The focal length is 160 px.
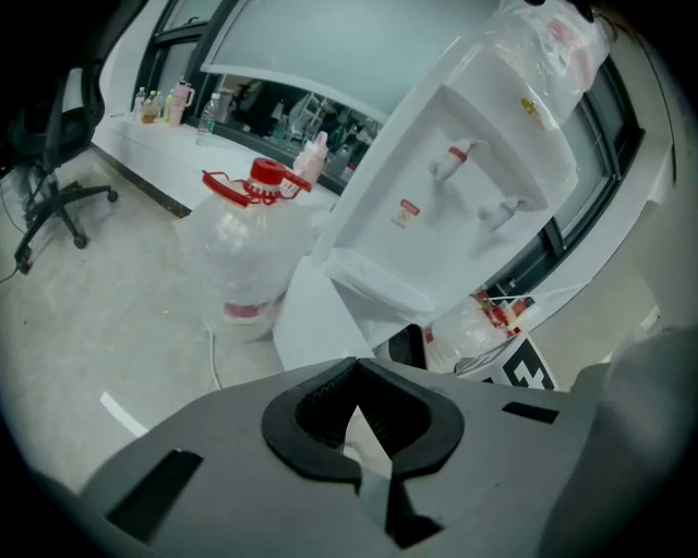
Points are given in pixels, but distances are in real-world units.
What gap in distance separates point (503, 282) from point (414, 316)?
0.756m

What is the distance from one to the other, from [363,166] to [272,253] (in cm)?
21.5

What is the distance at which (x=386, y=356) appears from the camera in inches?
18.41

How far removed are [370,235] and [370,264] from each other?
0.053 meters

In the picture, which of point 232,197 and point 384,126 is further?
point 232,197

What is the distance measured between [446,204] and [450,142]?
93mm

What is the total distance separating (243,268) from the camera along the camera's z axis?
27.2cm

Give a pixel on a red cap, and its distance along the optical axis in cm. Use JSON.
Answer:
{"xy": [266, 169], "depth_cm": 23.1}

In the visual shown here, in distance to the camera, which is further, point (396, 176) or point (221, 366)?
point (221, 366)

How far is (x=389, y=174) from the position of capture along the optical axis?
21.2 centimetres

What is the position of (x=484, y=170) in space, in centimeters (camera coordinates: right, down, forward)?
(19.6, -15.7, 17.9)

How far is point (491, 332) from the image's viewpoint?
0.454 meters

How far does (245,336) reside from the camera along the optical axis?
426mm

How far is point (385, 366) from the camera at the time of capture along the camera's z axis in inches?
3.72

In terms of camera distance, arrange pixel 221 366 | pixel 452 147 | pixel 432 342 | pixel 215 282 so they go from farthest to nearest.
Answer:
pixel 432 342, pixel 221 366, pixel 215 282, pixel 452 147

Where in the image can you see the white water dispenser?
[468, 184]

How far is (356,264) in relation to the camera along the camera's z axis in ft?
0.927

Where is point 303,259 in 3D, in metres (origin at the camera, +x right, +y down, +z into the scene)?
(-0.098, -0.034, 0.326)

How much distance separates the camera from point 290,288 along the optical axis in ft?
1.217
